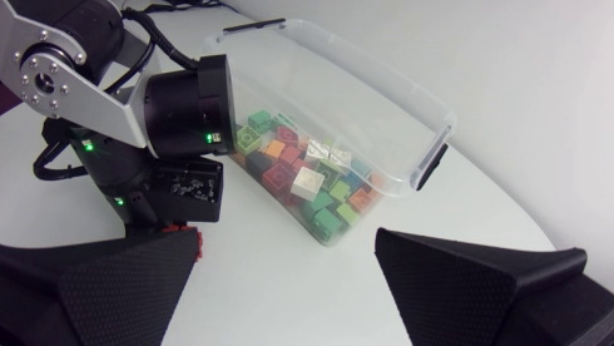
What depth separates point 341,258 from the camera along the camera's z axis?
356 mm

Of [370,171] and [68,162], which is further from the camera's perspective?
[68,162]

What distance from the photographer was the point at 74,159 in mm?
334

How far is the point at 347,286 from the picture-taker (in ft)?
1.088

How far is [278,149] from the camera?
31.6cm

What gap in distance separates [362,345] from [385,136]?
27.8 cm

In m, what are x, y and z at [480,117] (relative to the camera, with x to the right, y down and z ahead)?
(0.381, -0.117, 0.532)

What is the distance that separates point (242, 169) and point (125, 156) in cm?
24.8

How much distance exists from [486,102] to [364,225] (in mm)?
388

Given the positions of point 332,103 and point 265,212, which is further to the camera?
point 332,103

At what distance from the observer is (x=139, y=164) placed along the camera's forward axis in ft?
0.570

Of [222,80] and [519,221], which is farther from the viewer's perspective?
[519,221]

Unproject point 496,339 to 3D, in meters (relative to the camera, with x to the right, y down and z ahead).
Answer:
(0.039, 0.034, 0.041)

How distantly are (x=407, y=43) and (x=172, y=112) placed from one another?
22.45 inches

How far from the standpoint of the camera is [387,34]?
1.903 feet

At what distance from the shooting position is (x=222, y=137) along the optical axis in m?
0.168

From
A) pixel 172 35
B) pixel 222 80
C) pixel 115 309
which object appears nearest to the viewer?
pixel 115 309

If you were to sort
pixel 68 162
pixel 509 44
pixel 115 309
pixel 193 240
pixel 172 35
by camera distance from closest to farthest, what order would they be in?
pixel 115 309 → pixel 193 240 → pixel 68 162 → pixel 509 44 → pixel 172 35

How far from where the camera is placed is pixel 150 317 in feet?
0.210

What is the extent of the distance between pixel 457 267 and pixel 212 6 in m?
1.048

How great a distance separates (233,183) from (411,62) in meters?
0.470

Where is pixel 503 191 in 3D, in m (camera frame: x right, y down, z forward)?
(0.455, 0.046, 0.547)

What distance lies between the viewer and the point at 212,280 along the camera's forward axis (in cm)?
29.5
